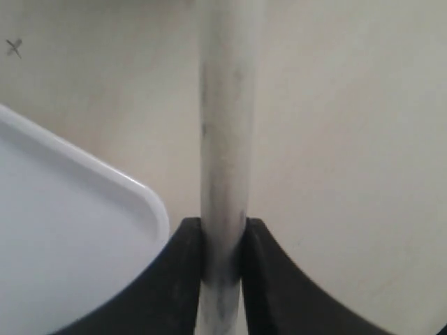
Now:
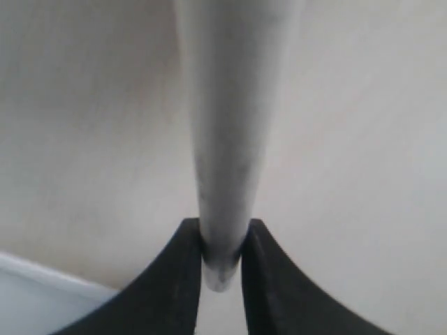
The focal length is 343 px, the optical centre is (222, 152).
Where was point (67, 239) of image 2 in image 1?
[85, 120]
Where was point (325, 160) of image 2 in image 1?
[327, 65]
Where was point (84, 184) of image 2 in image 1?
[106, 64]
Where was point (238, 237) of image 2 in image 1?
moved
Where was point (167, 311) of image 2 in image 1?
on the gripper
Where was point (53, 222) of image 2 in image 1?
[75, 100]
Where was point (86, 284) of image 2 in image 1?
[99, 165]
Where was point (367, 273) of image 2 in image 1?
[364, 192]
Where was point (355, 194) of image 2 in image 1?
[355, 104]
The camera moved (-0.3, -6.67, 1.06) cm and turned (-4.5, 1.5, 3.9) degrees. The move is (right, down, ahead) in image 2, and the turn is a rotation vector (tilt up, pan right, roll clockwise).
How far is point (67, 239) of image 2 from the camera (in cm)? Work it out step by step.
Match in image 1: (85, 120)
Lens distortion: small
Corrected for the turn = (85, 120) rotated by (4.5, -1.5, -3.9) degrees = (70, 102)
Shift in y = 102 − 239 = -137 px
Pixels from centre = 102 − 152 = -50 px
Depth = (focal length × move down − pixels from centre × move ahead) ÷ shift = (343 × (-6.67) − (-50) × 1.06) ÷ (-137) = (-2287.81 − (-53)) ÷ (-137) = -2234.81 ÷ (-137) = 16.3 cm
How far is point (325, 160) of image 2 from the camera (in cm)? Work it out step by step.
Match in image 1: (327, 65)
Lens distortion: small
Corrected for the turn = (327, 65) rotated by (4.5, -1.5, -3.9) degrees = (313, 30)
Shift in y = 30 − 160 = -130 px
Pixels from centre = 30 − 152 = -122 px
Depth = (focal length × move down − pixels from centre × move ahead) ÷ shift = (343 × (-6.67) − (-122) × 1.06) ÷ (-130) = (-2287.81 − (-129.32)) ÷ (-130) = -2158.49 ÷ (-130) = 16.6 cm
